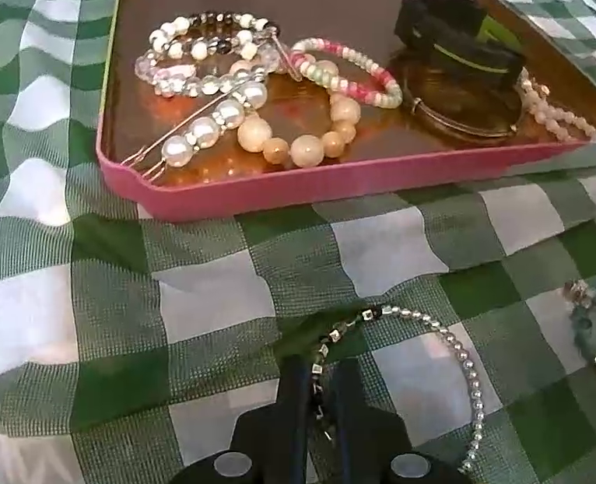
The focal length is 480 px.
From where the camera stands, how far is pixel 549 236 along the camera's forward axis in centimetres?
17.0

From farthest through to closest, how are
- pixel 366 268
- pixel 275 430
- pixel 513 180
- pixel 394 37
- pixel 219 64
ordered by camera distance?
pixel 394 37
pixel 219 64
pixel 513 180
pixel 366 268
pixel 275 430

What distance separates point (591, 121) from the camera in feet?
0.718

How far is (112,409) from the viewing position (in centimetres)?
11.7

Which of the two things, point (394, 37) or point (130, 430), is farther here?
point (394, 37)

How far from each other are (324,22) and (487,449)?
24.2 centimetres

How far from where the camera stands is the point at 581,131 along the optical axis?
21.4 cm

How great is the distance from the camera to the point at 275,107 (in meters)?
0.198

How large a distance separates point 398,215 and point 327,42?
0.107 meters

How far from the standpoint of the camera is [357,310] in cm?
14.4

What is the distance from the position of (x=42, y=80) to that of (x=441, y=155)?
18.1 centimetres

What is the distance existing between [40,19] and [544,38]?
0.998 ft

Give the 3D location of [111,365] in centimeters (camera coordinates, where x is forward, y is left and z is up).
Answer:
(12.4, 5.2, -3.4)

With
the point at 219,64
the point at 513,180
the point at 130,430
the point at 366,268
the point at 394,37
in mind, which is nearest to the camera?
the point at 130,430

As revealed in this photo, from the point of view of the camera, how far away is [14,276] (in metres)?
0.137

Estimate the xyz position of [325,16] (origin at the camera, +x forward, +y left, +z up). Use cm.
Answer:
(27.2, -1.6, 13.8)

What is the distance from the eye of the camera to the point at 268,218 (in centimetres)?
16.1

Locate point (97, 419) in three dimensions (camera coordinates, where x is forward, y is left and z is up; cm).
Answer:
(11.5, 5.4, -4.7)

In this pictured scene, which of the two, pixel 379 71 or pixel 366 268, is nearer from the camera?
pixel 366 268

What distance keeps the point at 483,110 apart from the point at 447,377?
0.449ft

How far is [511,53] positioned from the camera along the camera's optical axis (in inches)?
7.93
